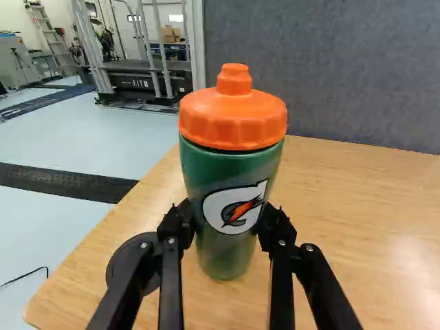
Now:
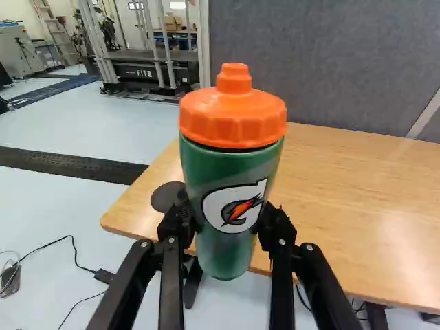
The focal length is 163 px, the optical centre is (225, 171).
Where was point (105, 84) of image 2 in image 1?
[100, 94]
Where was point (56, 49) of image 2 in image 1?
[53, 59]
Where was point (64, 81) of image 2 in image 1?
[60, 91]
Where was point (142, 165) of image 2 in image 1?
[132, 180]
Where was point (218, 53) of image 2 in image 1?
[214, 56]
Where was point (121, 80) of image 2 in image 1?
[116, 90]
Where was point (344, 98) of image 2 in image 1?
[369, 109]
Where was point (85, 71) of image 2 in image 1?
[80, 82]
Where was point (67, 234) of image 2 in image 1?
[40, 266]
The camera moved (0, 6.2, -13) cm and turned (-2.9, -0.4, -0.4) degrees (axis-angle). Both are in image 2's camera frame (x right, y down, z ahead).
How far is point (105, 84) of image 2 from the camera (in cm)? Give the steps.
Match in image 1: (100, 94)
Lens distortion: small
Without the rotation = (100, 94) rotated by (2.9, 0.4, 0.4) degrees = (99, 83)
Parallax in x = 99 − 105 = -6 px, too small to triangulate
Depth by eye ≈ 269.1 cm
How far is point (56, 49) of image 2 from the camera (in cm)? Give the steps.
Match in image 1: (53, 59)
Lens distortion: too large to triangulate
Depth by eye ≈ 431.8 cm
